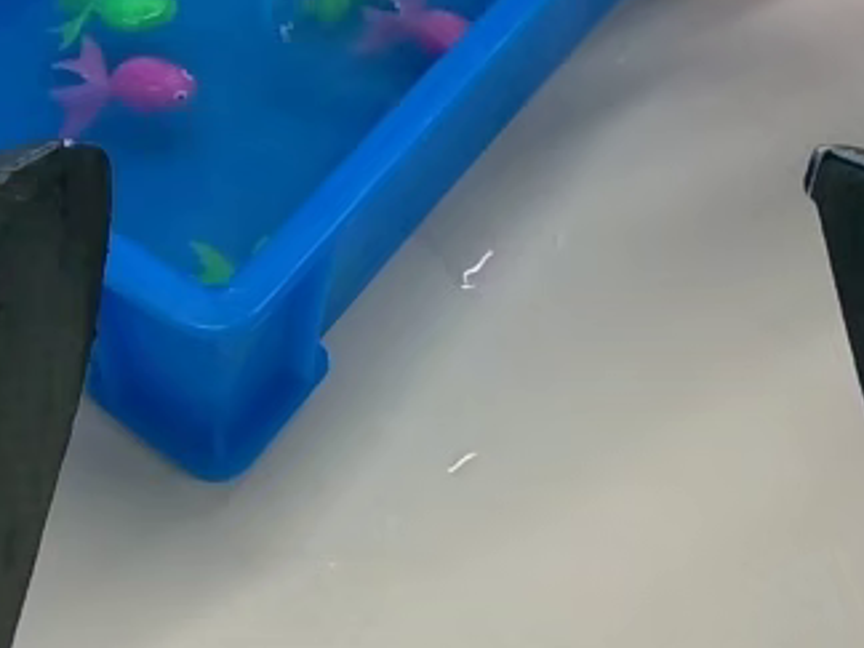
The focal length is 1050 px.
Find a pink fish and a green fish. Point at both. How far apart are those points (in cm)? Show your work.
Pink fish: pixel (148, 86), depth ≈ 27.7 cm
Green fish: pixel (129, 9), depth ≈ 28.9 cm
Gap across the image ≈ 2.5 cm
Depth gap = 28.9 − 27.7 = 1.2 cm
Total distance = √(gap across the image² + depth gap²) = √(2.5² + 1.2²) = 2.8 cm
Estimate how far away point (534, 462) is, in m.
0.241
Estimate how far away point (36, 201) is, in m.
0.078
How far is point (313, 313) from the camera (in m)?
0.207
